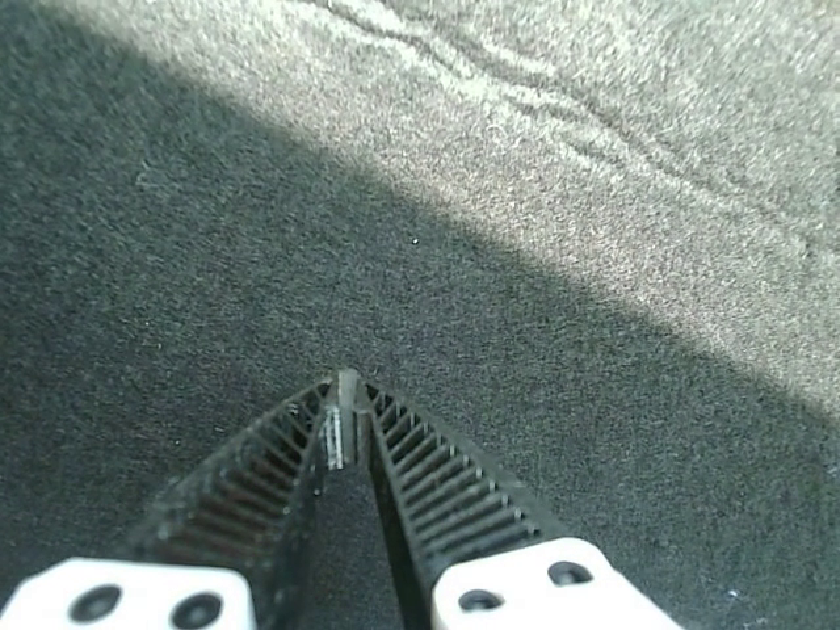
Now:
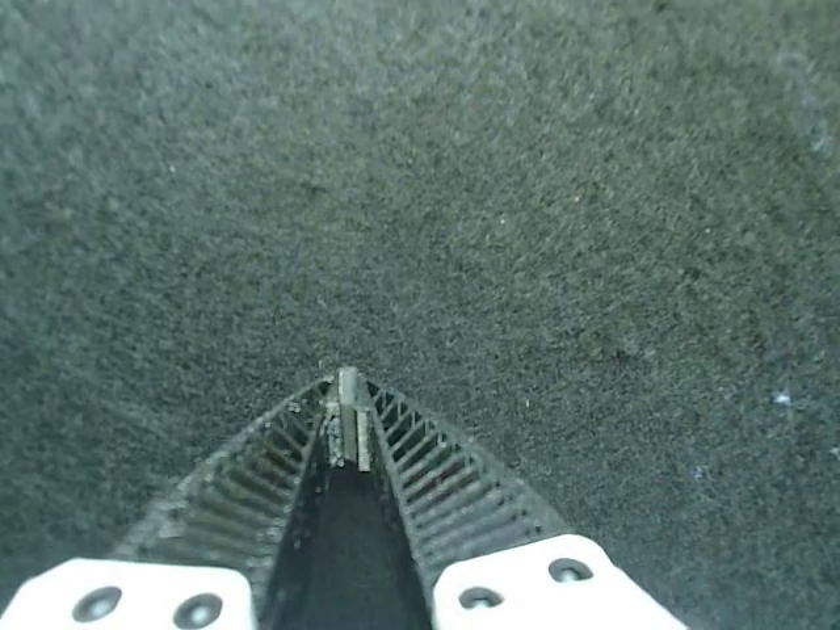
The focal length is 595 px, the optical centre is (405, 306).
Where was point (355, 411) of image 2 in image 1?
moved
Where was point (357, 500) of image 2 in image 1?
hidden
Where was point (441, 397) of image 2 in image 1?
hidden
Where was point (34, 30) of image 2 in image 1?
[375, 217]
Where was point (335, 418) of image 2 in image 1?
moved
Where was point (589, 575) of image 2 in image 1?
on the gripper
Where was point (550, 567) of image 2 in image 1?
on the gripper
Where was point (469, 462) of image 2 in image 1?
on the gripper
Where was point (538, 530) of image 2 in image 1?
on the gripper
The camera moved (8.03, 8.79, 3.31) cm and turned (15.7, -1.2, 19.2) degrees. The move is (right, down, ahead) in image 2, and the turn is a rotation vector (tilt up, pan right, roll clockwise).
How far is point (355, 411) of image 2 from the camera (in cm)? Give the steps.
Same point in image 1: it moved, so can't triangulate
Depth ≈ 12.3 cm
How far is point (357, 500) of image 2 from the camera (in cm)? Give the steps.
Same point in image 1: hidden, so can't triangulate
Depth ≈ 13.2 cm
